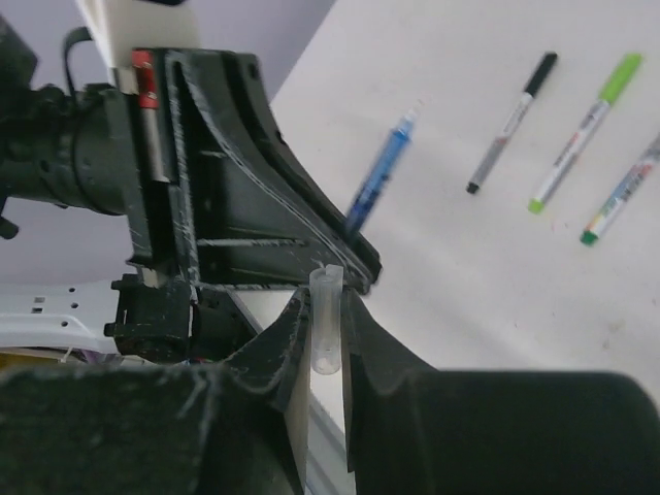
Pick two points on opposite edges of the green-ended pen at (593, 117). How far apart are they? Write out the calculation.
Physical size: about 14.4 cm
Edge pixels: (531, 211), (636, 53)
Apparent size = sqrt((636 - 531)^2 + (211 - 53)^2) = 190 px
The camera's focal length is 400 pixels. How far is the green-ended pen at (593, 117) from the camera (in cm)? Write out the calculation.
Distance = focal length * physical size / apparent size = 400 * 14.4 / 190 = 30.3 cm
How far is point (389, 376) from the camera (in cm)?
7.2
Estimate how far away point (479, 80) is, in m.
0.400
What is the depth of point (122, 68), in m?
0.145
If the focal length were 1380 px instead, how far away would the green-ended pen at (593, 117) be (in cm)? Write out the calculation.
Distance = focal length * physical size / apparent size = 1380 * 14.4 / 190 = 104.6 cm
